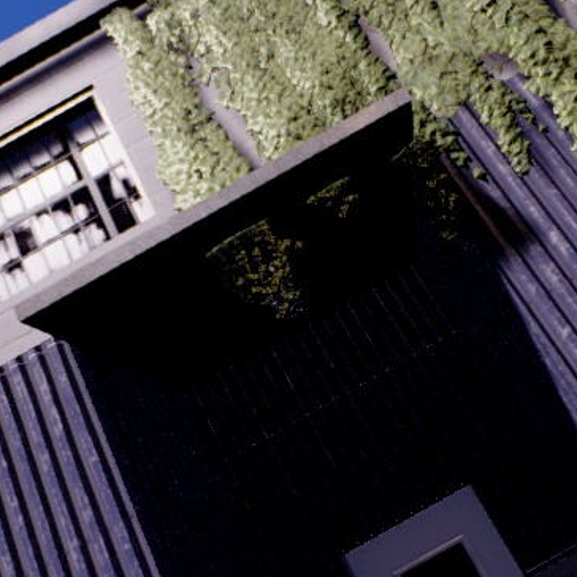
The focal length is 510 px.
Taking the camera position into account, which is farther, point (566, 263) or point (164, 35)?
point (164, 35)

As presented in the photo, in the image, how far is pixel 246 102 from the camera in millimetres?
4402

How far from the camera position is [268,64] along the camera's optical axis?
4.52 meters

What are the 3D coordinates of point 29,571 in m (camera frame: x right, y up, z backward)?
(-1.77, -1.96, -3.45)

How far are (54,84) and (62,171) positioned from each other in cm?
79

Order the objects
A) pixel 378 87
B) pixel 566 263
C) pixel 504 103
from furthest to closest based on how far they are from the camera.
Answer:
1. pixel 378 87
2. pixel 504 103
3. pixel 566 263

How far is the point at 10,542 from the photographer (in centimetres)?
356

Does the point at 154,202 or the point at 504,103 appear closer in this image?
the point at 504,103

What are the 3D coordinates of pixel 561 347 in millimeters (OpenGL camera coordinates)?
(1803, -391, -3130)

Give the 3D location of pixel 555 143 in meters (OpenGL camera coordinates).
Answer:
(1.96, 1.04, -3.70)

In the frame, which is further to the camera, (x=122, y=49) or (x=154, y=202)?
(x=122, y=49)

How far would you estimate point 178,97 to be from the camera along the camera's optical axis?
4593 millimetres

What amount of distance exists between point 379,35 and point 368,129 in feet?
4.32

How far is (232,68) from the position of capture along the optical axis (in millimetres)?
4601

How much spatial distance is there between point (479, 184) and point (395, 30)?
59.5 inches

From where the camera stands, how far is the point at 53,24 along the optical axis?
5152mm

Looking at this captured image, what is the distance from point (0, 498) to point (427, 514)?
3748mm

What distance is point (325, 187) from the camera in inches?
153

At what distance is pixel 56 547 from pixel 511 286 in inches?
142

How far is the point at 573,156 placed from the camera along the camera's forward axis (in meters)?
3.63

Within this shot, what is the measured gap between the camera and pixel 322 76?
167 inches

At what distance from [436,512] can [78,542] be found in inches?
131

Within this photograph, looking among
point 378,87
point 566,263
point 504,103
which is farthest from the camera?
point 378,87
